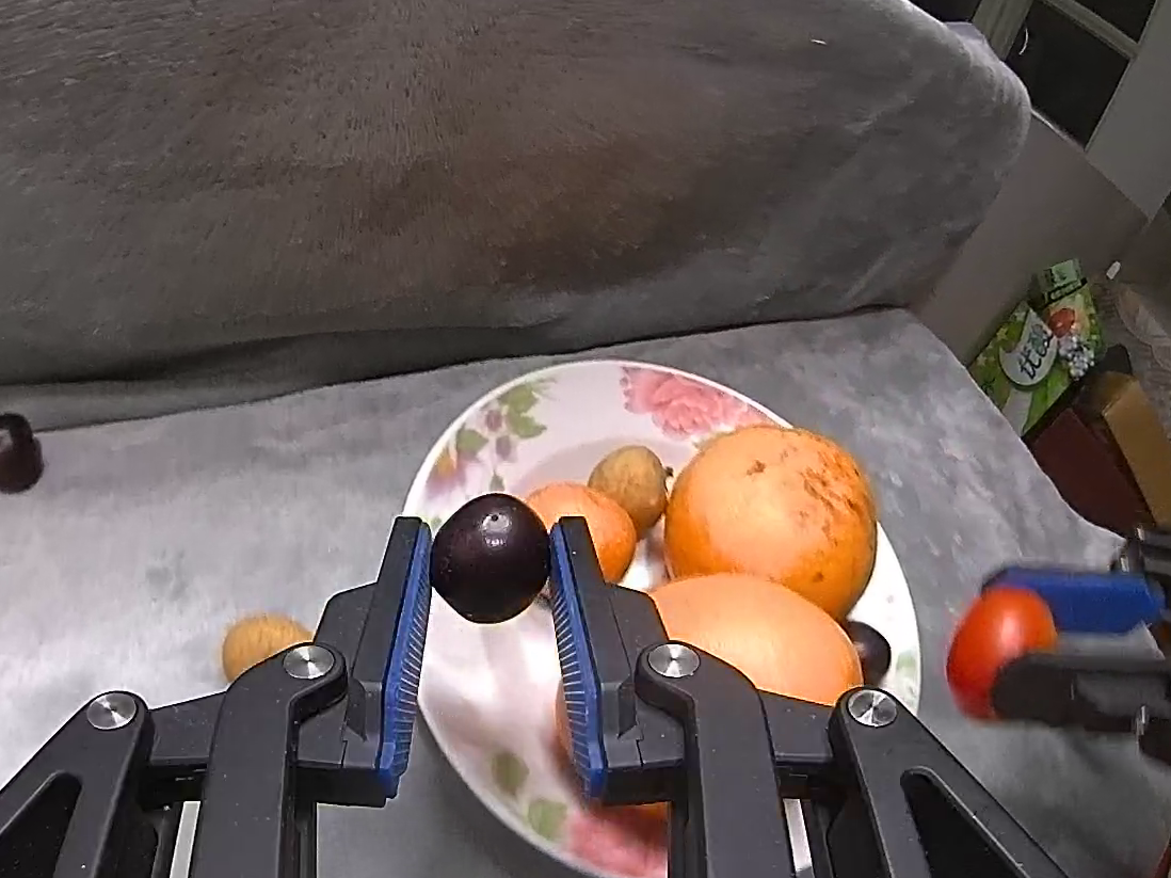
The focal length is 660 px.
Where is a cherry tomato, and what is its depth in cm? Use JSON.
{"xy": [1010, 624], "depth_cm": 10.8}
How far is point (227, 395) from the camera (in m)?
0.221
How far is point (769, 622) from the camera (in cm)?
12.7
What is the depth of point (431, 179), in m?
0.183
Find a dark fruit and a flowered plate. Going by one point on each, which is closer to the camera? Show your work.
Dark fruit: at (494, 546), depth ~ 11.6 cm
Flowered plate: at (488, 682), depth ~ 15.7 cm
Compare the depths: 11.6 < 15.7
Closer to the camera: dark fruit
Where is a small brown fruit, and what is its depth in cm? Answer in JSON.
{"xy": [630, 475], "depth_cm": 20.5}
